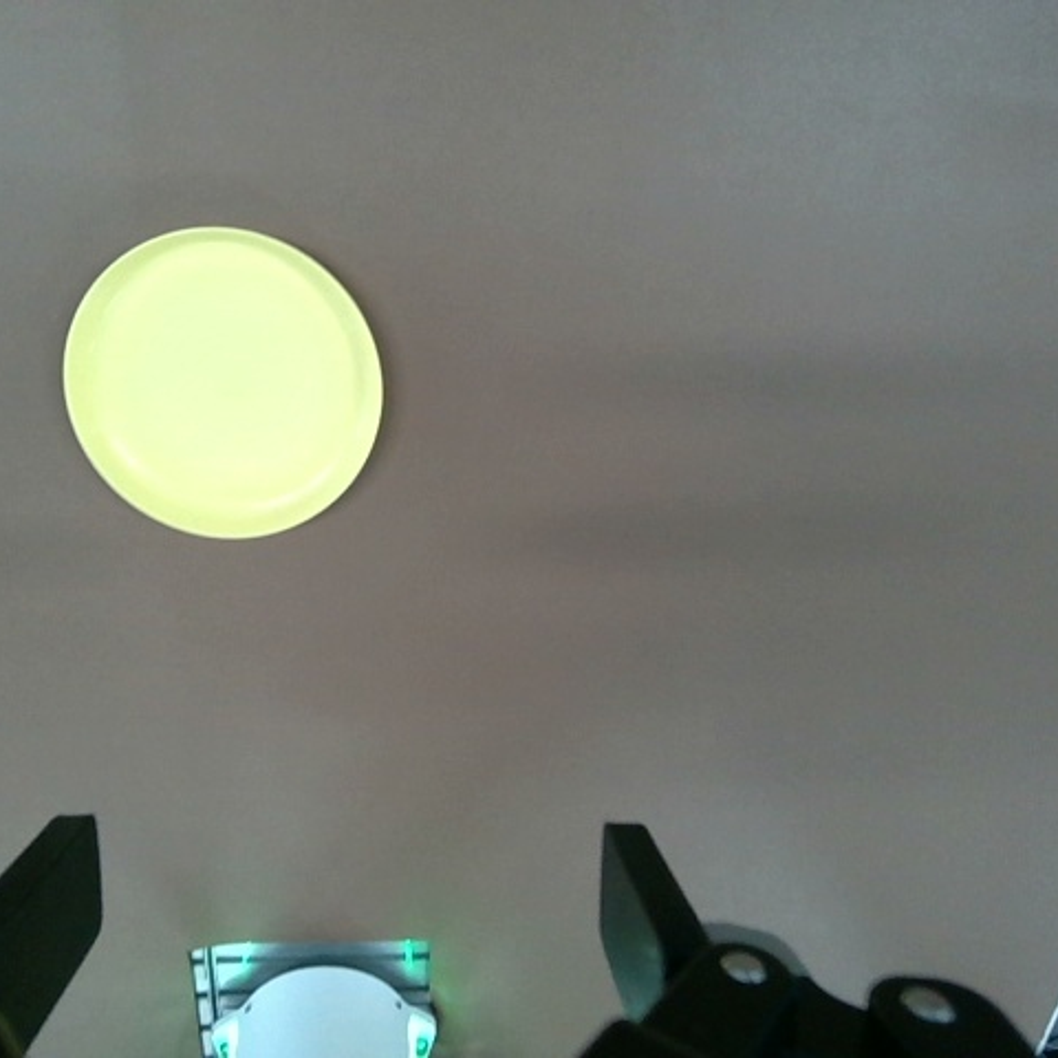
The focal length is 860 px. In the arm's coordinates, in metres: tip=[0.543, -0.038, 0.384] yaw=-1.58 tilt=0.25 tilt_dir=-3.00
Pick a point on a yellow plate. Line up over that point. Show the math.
Yellow plate: pixel (221, 369)
Spot straight below the gripper: (366, 410)
Offset right in the image ≈ -0.086 m
Offset up in the image ≈ 0.026 m
Image right, in the arm's axes = (cos(yaw), sin(yaw)) = (cos(-1.58), sin(-1.58)) = (-0.009, -1.000)
Image up, in the arm's axes = (-sin(yaw), cos(yaw)) = (1.000, -0.009)
Move = offset right · image right + offset up · image up = -0.086 · (-0.009, -1.000) + 0.026 · (1.000, -0.009) = (0.027, 0.086) m
Goal = tip + move = (0.543, -0.038) + (0.027, 0.086) = (0.570, 0.048) m
Distance to move = √(0.027² + 0.086²) = 0.090 m
Lined up already (within 0.02 m)? 0.090 ≥ 0.02, so no
